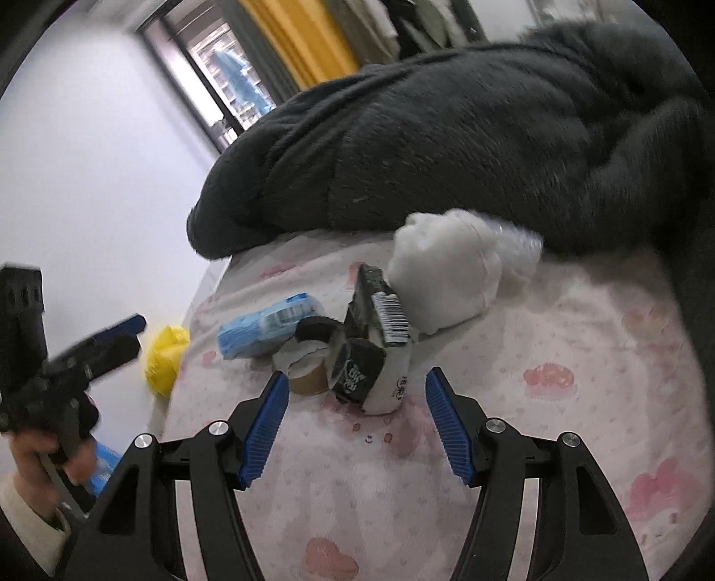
Query: The spot at x=240, y=131 or the spot at x=260, y=101, farther from camera?
(a) the spot at x=240, y=131 (b) the spot at x=260, y=101
Result: b
Query: The spot at x=570, y=345 or the spot at x=545, y=187, farther from camera?
(a) the spot at x=570, y=345 (b) the spot at x=545, y=187
Result: b
Query: The spot at x=165, y=314 or the spot at x=440, y=450, farther from camera?
(a) the spot at x=440, y=450 (b) the spot at x=165, y=314
Result: b
